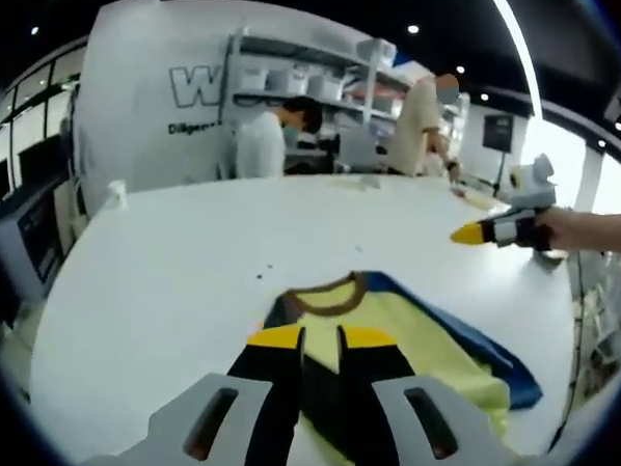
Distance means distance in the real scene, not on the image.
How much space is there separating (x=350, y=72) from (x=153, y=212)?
2782 millimetres

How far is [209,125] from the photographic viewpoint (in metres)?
1.945

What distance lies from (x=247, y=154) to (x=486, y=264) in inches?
44.72

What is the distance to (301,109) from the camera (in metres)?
1.084

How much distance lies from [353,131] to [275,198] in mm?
1937

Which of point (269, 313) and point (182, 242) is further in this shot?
point (182, 242)

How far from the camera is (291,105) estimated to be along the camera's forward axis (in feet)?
3.562

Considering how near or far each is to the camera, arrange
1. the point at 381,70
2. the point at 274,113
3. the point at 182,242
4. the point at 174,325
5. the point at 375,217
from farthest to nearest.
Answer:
the point at 381,70, the point at 274,113, the point at 375,217, the point at 182,242, the point at 174,325

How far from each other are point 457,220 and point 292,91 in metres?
1.802

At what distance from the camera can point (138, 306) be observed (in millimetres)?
276

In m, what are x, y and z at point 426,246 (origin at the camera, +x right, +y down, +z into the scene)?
(0.324, 0.039, 0.559)

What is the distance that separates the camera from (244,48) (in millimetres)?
1549

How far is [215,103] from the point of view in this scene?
6.128 ft

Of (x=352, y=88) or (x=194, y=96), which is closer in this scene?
(x=194, y=96)

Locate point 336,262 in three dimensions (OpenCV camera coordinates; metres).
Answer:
(0.056, 0.062, 0.465)

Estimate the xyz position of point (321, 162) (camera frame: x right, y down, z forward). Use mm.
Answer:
(114, -760, 2296)

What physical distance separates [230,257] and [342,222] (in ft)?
1.120

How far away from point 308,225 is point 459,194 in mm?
1225

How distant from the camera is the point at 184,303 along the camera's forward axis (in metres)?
0.309

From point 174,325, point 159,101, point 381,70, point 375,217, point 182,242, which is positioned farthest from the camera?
point 381,70

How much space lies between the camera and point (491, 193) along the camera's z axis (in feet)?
5.072

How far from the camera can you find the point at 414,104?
1.265 m

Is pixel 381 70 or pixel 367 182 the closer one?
pixel 367 182
